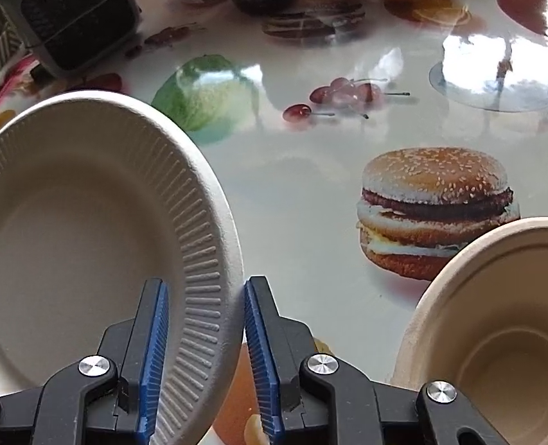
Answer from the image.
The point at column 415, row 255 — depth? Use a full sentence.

The camera sees the point at column 415, row 255 at a depth of 7.7 in.

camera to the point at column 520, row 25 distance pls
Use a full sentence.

The depth of the point at column 520, row 25 is 10.4 in.

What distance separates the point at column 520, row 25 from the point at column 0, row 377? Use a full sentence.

The direct distance between the point at column 520, row 25 and the point at column 0, row 377 works out to 17.4 in.

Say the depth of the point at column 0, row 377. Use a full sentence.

The estimated depth of the point at column 0, row 377 from the camera is 5.9 in.

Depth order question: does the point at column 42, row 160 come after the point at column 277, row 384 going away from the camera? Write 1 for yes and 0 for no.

1

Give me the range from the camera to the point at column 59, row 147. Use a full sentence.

The depth of the point at column 59, row 147 is 6.3 in.

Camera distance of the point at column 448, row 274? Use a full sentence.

The point at column 448, row 274 appears at a camera distance of 5.6 in.

